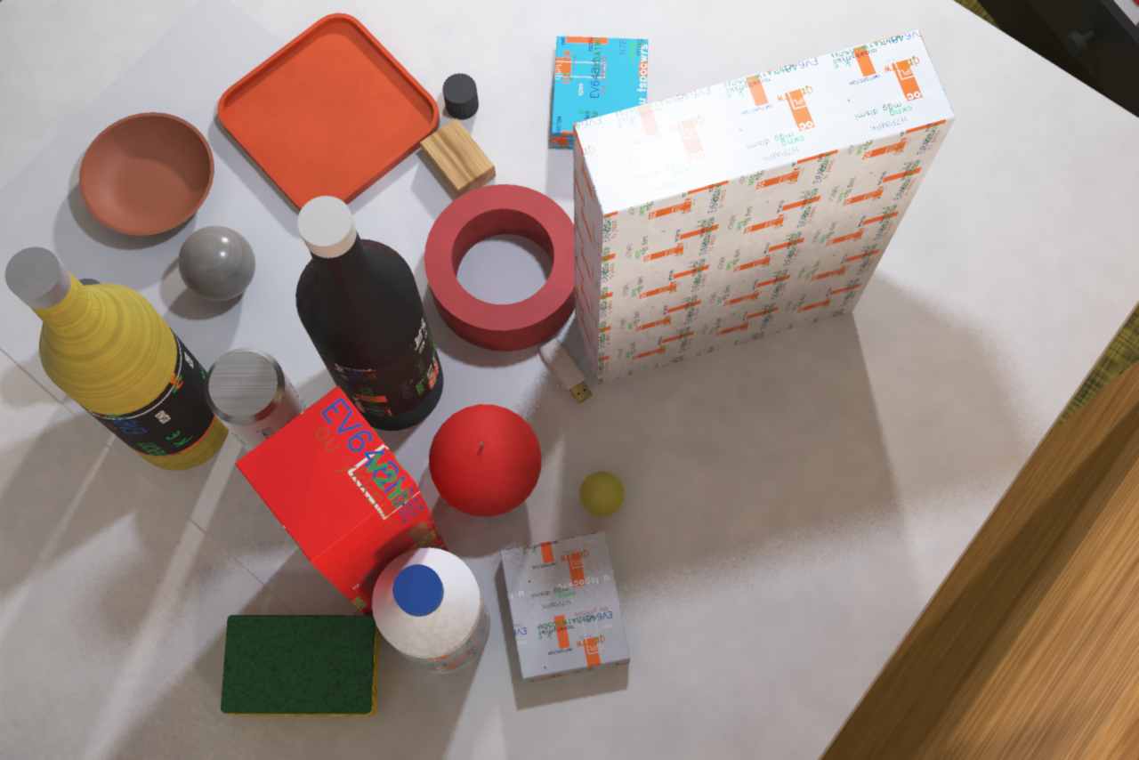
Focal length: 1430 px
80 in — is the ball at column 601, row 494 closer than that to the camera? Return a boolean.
True
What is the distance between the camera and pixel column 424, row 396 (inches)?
40 in
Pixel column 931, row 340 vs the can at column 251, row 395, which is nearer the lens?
The can at column 251, row 395
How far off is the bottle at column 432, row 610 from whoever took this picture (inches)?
34 in
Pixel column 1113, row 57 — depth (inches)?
61 in
